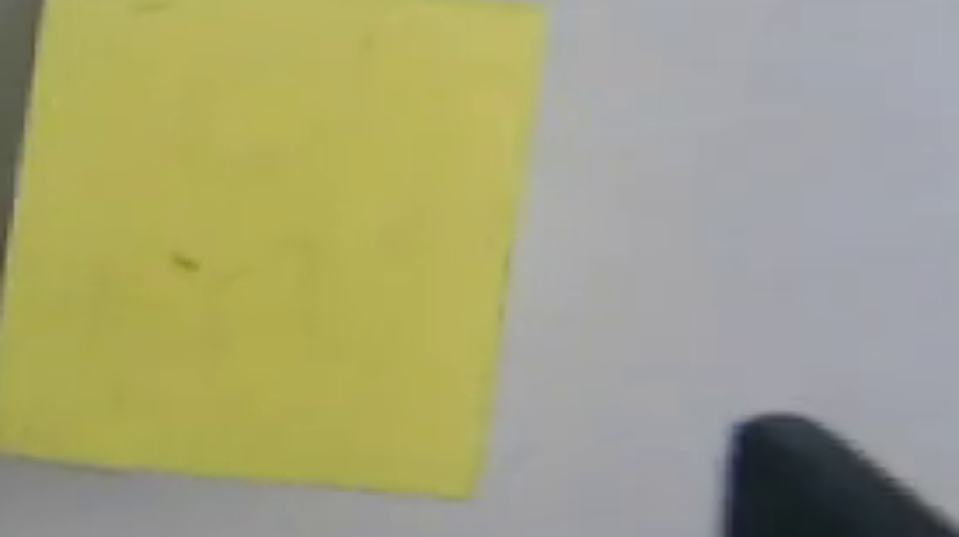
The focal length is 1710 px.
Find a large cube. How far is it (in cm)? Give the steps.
Pixel: (273, 162)
Edge pixels: (19, 195), (507, 260)
Size in the image = sqrt((507 - 19)**2 + (260 - 195)**2) = 492 px
Physical size ~ 5.9 cm
Distance = focal length * physical size / size in the image = 1710 * 5.9 / 492 = 20.5 cm
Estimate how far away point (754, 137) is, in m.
0.277
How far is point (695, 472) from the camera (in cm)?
27.5
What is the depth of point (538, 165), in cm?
27.2
